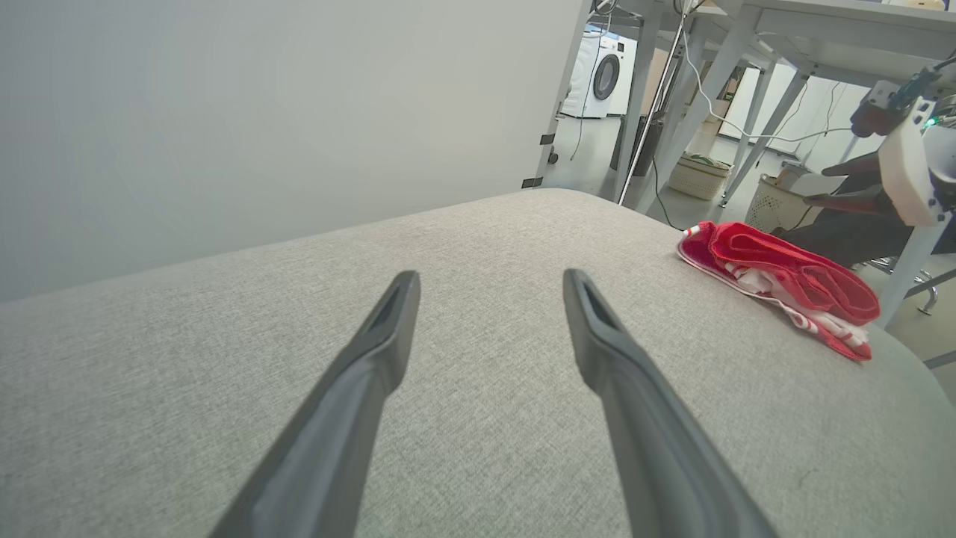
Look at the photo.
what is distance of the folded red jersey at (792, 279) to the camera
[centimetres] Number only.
31.8
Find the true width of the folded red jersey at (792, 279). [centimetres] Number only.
5.6
